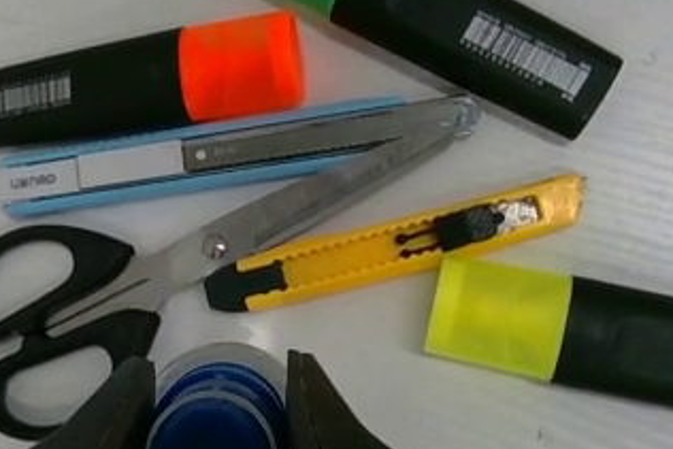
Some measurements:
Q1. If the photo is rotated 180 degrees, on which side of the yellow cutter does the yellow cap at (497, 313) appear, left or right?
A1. left

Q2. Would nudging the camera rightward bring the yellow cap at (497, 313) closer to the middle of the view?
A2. yes

